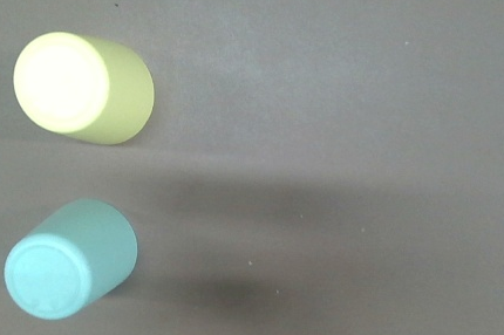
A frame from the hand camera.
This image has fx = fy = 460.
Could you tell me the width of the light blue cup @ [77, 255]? For the light blue cup @ [77, 255], the width is 2.4 in.
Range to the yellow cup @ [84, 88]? The estimated depth of the yellow cup @ [84, 88] from the camera is 10.1 in.
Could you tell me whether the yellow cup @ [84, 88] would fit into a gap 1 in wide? no
